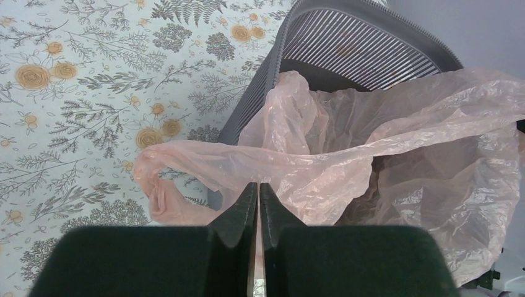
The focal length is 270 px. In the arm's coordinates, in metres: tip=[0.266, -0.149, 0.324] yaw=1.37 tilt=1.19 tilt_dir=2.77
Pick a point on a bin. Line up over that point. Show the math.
Bin: at (353, 50)
Going straight down, the gripper lands at: (184, 211)
Error right in the image ≈ 0.143 m
Error up in the image ≈ 0.174 m
Image right, in the arm's axes = (cos(yaw), sin(yaw)) = (cos(1.37), sin(1.37)) = (0.199, 0.980)
Image up, in the arm's axes = (-sin(yaw), cos(yaw)) = (-0.980, 0.199)
Move = error right · image right + error up · image up = 0.143 · (0.199, 0.980) + 0.174 · (-0.980, 0.199) = (-0.142, 0.175) m
New position = tip + move = (0.266, -0.149) + (-0.142, 0.175) = (0.124, 0.026) m
Length of the move = √((-0.142)² + 0.175²) = 0.225 m
Lined up before the move (within 0.02 m)? 0.225 ≥ 0.02, so no
